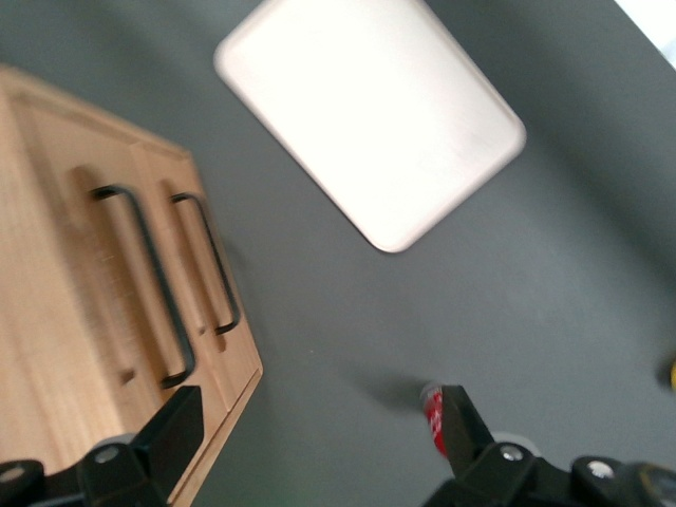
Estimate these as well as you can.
### Would you say the spot at (72, 107) sits under 0.7 metres away from the camera? Return a boolean.
true

### What's the distance to the spot at (93, 182) from the camera position (metres)? Digits only.
0.323

### Say which is nearer to the lens: the spot at (55, 20) or the spot at (80, 282).
spot at (80, 282)

### Which object, the spot at (475, 456) or the spot at (402, 391), has more distance to the camera?
spot at (402, 391)

### How long would a straight line from the spot at (72, 107) to the spot at (55, 20) be (metres)? Digits only.
0.372

### How much distance separates the camera from the spot at (18, 151) (metres)? Digits only.
0.258

### How far from the spot at (18, 151) is the spot at (93, 182) (metres)? Digits only.
0.065

### Let me check the distance from the spot at (80, 282) to the spot at (475, 456). Use metres. Digits only.
0.272

